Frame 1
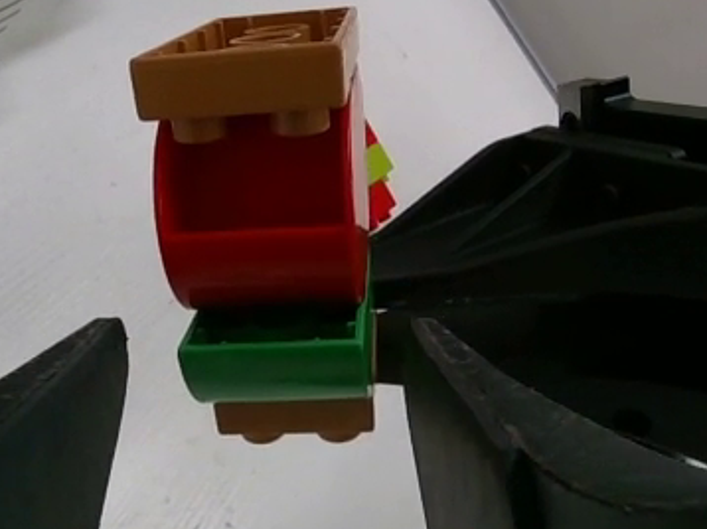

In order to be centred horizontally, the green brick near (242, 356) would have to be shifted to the right.
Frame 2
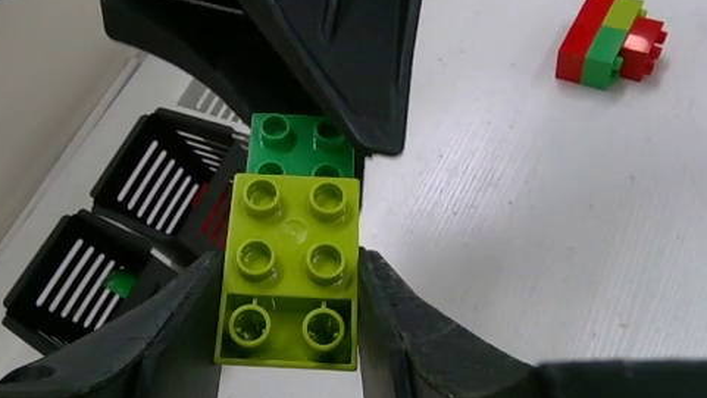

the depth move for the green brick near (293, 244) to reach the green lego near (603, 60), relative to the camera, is farther
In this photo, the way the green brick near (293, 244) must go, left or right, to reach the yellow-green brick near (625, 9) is right.
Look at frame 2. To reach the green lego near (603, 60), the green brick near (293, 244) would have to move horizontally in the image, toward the right.
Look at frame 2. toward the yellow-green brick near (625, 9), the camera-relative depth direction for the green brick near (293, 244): farther
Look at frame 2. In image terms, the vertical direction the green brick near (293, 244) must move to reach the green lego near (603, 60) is up.
